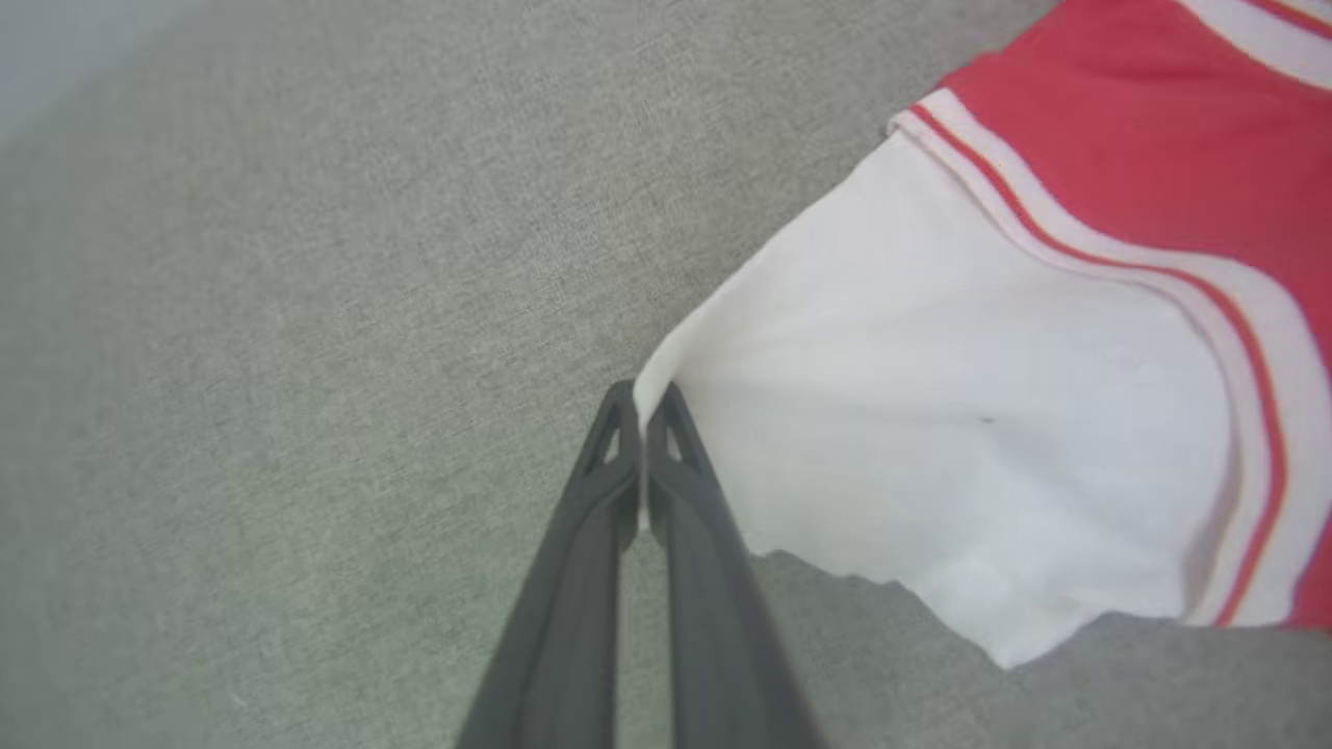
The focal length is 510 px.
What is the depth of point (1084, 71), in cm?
13.1
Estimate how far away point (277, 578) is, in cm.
14.5
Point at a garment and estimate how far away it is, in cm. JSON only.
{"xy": [1001, 372], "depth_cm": 12.1}
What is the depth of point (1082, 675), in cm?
11.8
